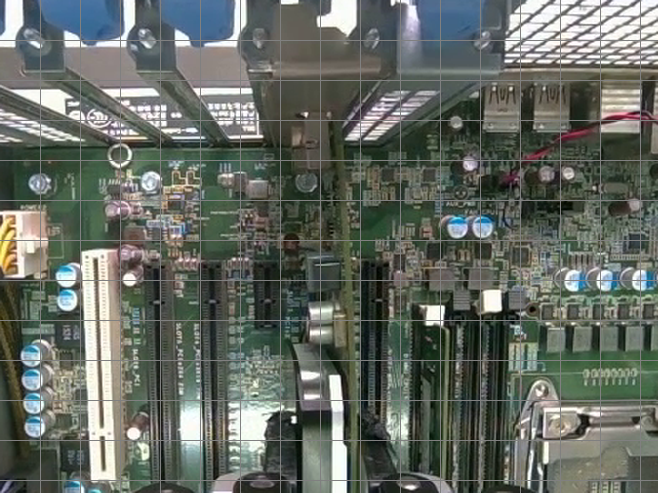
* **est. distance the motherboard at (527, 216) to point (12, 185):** 19.7 cm
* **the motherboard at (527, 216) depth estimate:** 22.0 cm
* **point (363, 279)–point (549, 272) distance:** 7.3 cm
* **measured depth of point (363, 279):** 21.4 cm
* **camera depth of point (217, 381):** 21.3 cm
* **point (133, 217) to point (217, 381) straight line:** 7.1 cm
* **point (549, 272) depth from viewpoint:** 22.2 cm
